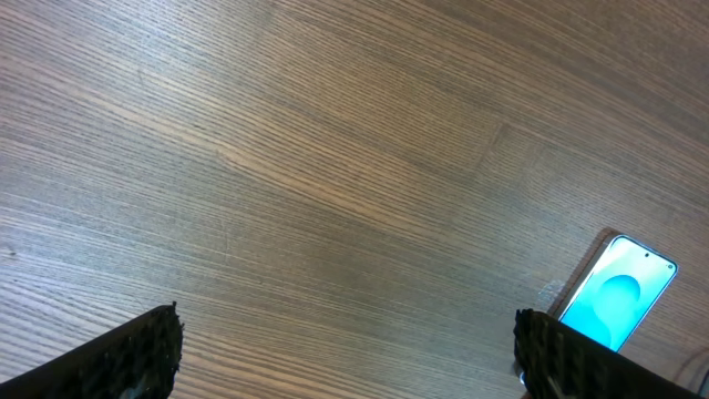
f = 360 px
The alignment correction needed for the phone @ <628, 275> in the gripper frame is 0.219 m right and 0.106 m down.
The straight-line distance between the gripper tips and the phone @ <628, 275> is 0.290 m.
